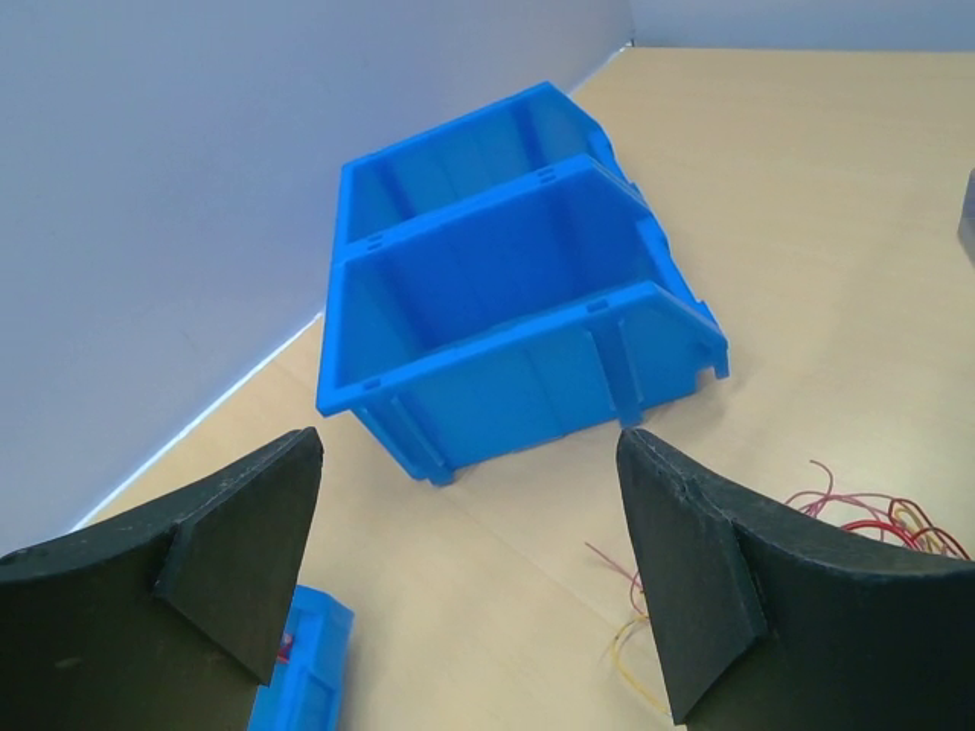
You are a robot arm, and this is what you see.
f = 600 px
Input: Not the length, the width: how wide is the blue bin located at 512,311?
Output: 25.7 cm.
Input: The blue bin located at 512,311 is how far from the camera?
Output: 49.2 cm.
